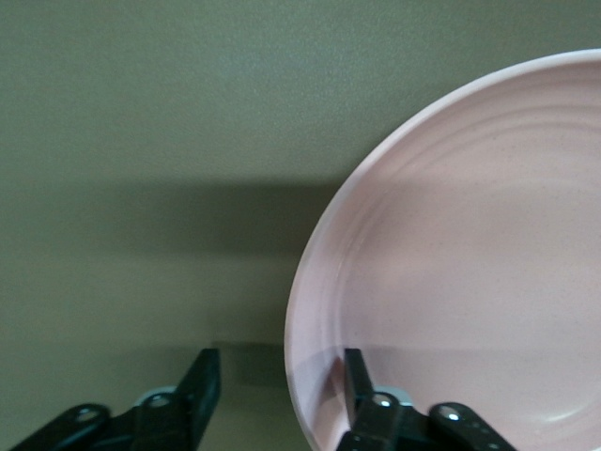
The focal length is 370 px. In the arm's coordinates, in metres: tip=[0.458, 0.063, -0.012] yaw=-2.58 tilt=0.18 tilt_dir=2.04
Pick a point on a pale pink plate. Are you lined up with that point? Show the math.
Pale pink plate: pixel (452, 260)
Where the gripper would land: (280, 367)
Error right in the picture: about 0.070 m
Error up in the picture: about 0.052 m
Picture right, in the arm's axes = (cos(yaw), sin(yaw)) = (cos(-2.58), sin(-2.58)) = (-0.846, -0.533)
Picture up, in the arm's axes = (-sin(yaw), cos(yaw)) = (0.533, -0.846)
Move = error right * picture right + error up * picture up = 0.070 * (-0.846, -0.533) + 0.052 * (0.533, -0.846) = (-0.032, -0.081) m
New position = tip + move = (0.458, 0.063) + (-0.032, -0.081) = (0.426, -0.018) m
Length of the move = sqrt((-0.032)^2 + (-0.081)^2) = 0.087 m
Lined up (within 0.02 m)? 0.087 >= 0.02, so no
